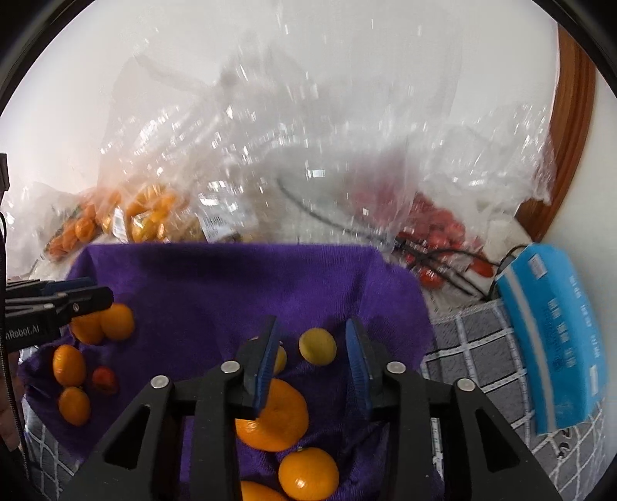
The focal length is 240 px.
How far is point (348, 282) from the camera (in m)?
0.171
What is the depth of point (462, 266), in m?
0.193
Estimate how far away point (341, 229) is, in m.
0.201
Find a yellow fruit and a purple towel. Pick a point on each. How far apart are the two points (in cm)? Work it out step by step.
Yellow fruit: at (317, 346), depth ≈ 14.1 cm
Purple towel: at (231, 285), depth ≈ 18.8 cm
Offset across the image ≈ 7.7 cm
Depth offset = 18.8 − 14.1 = 4.7 cm
Distance = √(offset across the image² + depth offset²) = √(7.7² + 4.7²) = 9.0 cm
